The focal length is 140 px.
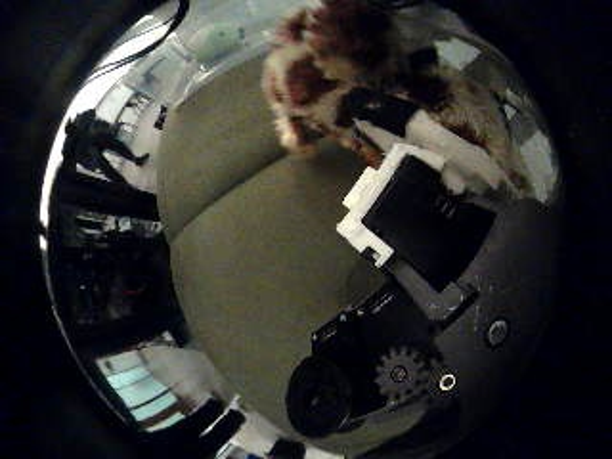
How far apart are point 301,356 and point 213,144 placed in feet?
0.82

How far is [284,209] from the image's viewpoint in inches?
4.76

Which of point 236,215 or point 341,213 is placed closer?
point 341,213

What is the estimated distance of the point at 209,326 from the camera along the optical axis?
13.0 centimetres

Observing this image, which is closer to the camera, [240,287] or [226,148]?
[240,287]

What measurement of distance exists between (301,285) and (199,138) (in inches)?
8.97

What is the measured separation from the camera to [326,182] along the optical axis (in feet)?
0.39

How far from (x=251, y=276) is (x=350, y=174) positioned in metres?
0.12

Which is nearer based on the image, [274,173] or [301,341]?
[301,341]

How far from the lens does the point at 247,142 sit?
13.6 cm

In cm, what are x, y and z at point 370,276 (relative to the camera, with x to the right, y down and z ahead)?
(4.9, 3.7, 9.7)

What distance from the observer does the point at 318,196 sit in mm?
117

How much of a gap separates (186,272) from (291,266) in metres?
0.15

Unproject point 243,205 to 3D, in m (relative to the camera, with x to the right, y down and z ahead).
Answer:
(-0.057, -0.019, 0.132)

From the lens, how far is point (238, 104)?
0.14 metres

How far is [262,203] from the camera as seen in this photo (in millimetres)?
127

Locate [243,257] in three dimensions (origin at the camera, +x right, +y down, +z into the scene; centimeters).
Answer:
(-5.4, 2.8, 12.4)

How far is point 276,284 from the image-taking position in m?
0.11

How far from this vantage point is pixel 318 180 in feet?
0.39

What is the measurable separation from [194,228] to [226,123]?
13.8 centimetres

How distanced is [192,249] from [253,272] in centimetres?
9.7
